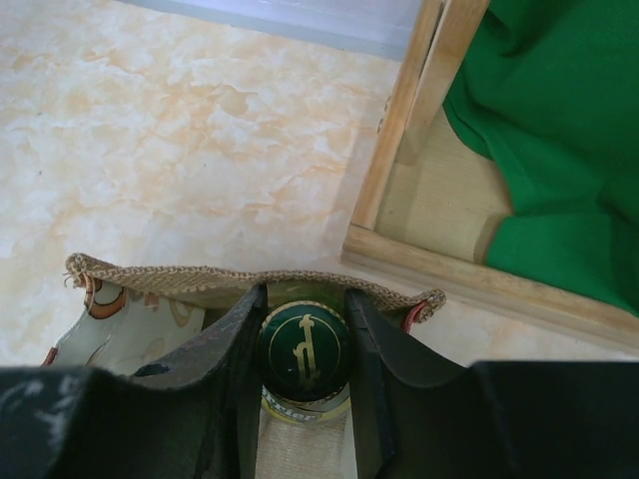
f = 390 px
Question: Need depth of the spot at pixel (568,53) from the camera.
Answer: 20.9 cm

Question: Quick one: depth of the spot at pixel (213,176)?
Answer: 32.2 cm

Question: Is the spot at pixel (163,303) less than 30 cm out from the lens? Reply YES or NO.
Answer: YES

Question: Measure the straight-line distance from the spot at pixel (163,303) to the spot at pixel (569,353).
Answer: 28.0 cm

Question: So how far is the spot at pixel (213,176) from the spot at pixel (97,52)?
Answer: 17.3 cm

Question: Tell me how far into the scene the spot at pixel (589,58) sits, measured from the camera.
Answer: 20.3 cm

